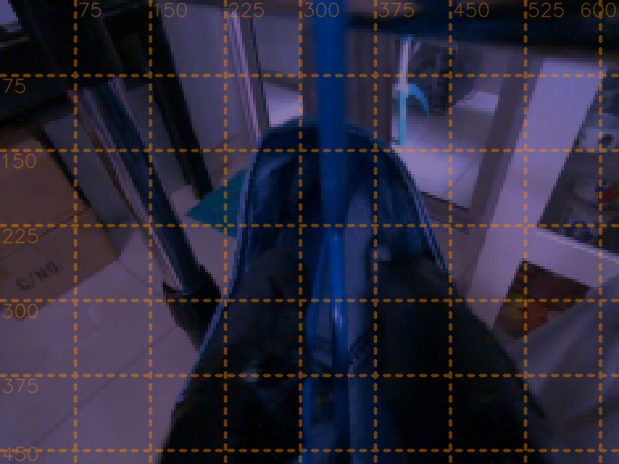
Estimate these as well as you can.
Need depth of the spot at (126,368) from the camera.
0.981 meters, roughly.

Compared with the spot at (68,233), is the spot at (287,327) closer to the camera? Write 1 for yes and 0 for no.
1

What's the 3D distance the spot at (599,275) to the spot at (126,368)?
I'd say 1.006 meters.

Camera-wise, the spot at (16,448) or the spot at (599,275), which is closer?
Pretty sure it's the spot at (599,275).

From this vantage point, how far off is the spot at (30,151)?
Around 1.011 meters.

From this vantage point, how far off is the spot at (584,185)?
It's 0.532 meters away.

